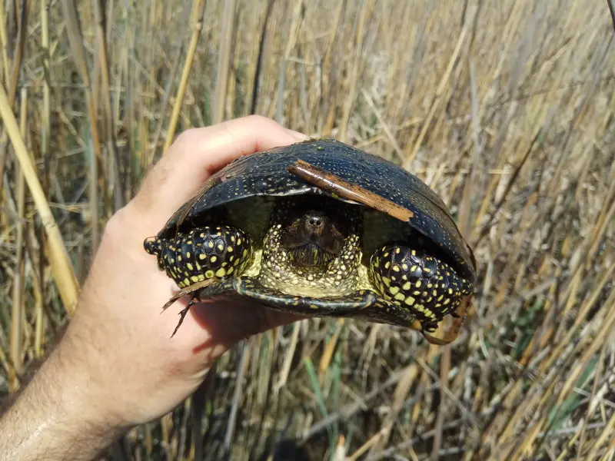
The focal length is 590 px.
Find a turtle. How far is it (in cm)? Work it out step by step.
Location: (321, 238)
Edge pixels: (146, 238), (473, 257)
Span in the image = √((473 − 146)² + (257 − 238)²) = 328 px
Actual span ≈ 11.5 cm
Distance from the camera = focal length × actual span / span in the image = 590 × 11.5 / 328 = 20.7 cm
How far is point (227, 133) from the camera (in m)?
0.244
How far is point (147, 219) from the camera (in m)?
0.235
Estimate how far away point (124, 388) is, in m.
0.229
